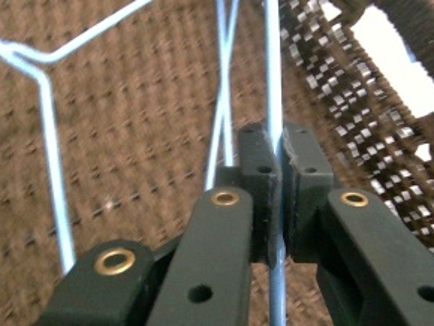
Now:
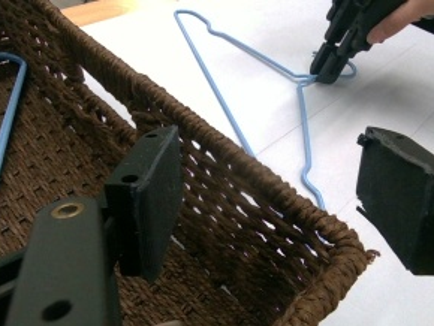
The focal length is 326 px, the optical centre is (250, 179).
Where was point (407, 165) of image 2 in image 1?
on the gripper
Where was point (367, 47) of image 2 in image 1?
out of view
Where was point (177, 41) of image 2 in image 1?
out of view
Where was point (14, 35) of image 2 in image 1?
out of view
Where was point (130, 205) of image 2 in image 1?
on the gripper
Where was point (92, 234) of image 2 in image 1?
on the gripper
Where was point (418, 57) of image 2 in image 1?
out of view
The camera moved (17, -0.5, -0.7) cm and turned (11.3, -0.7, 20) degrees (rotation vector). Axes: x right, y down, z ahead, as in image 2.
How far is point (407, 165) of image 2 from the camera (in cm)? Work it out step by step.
Match in image 1: it moves with the camera, so can't triangulate
Estimated depth ≈ 8.8 cm
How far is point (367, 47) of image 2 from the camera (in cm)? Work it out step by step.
Match in image 1: out of view, so can't triangulate
Estimated depth ≈ 34.0 cm
